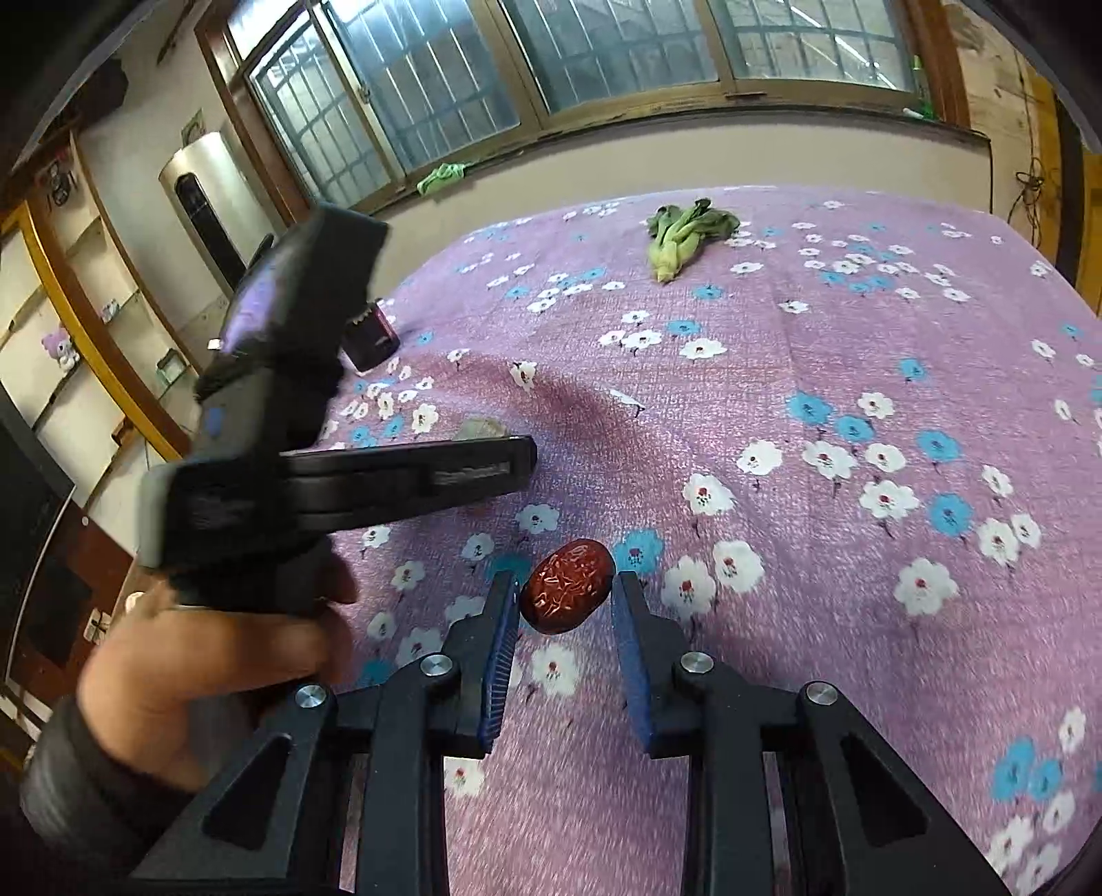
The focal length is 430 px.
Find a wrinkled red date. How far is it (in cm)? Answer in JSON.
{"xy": [568, 586], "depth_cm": 11.6}
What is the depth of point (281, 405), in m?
0.089
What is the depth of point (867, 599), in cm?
11.6
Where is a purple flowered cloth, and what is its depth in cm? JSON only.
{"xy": [835, 443], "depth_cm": 16.5}
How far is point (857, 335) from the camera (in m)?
0.207
